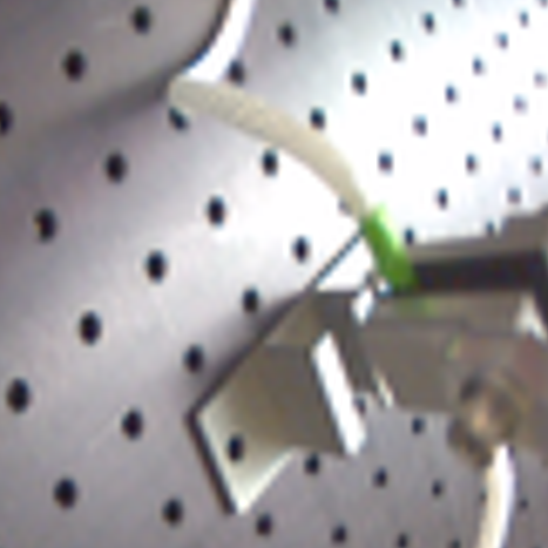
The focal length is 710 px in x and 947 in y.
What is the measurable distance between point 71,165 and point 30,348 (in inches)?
1.52

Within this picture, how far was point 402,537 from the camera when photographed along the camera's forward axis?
270 mm

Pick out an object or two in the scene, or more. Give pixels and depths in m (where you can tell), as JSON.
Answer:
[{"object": "green band", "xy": [389, 240]}, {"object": "cable", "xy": [260, 131]}, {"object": "fixture", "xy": [294, 409], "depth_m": 0.219}]

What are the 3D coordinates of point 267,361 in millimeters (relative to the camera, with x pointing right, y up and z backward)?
(-2, -20, -219)

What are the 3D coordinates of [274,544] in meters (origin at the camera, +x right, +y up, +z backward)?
(0.000, -0.067, -0.227)

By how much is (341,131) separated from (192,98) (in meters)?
0.07

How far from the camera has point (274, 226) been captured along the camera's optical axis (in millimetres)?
229

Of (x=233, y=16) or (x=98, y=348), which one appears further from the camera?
(x=233, y=16)

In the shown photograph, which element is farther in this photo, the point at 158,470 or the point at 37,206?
the point at 158,470

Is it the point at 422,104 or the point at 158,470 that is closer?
the point at 158,470

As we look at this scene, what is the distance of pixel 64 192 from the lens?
0.607 feet

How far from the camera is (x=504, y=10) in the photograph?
31.7 cm

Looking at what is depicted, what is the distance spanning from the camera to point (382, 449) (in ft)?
0.85

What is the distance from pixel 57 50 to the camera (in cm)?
18.4

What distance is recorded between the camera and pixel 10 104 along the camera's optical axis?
6.91 inches

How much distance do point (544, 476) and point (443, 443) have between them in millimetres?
89

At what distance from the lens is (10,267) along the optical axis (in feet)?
0.57
